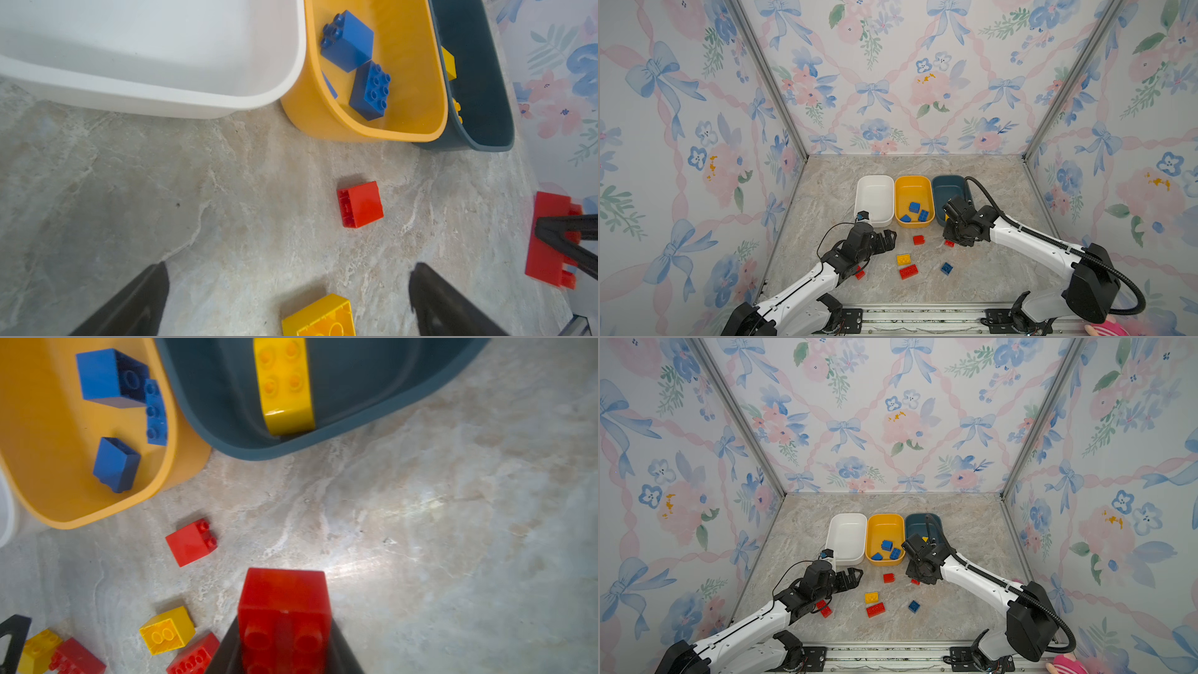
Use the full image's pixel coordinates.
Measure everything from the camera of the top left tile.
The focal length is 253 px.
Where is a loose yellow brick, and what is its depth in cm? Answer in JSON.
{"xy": [319, 324], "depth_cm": 16.9}
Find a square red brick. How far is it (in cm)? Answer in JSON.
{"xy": [360, 204], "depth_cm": 22.1}
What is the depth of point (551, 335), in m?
0.407
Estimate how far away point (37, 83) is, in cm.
8.5
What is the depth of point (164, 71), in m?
0.168
